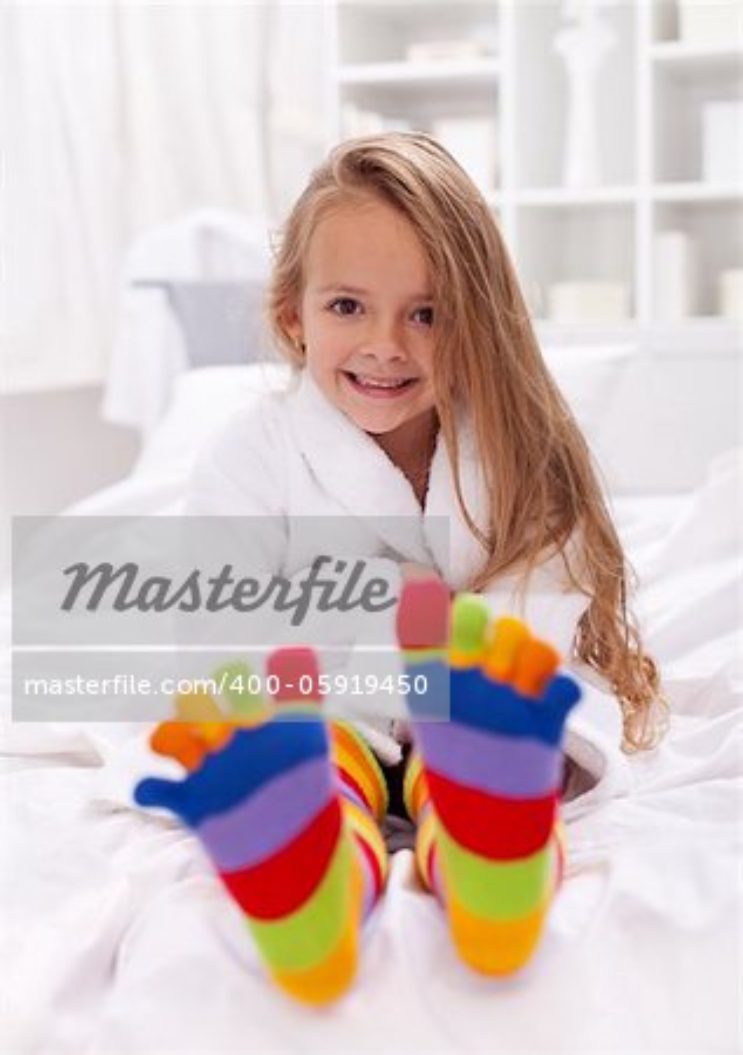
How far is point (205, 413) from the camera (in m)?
2.10
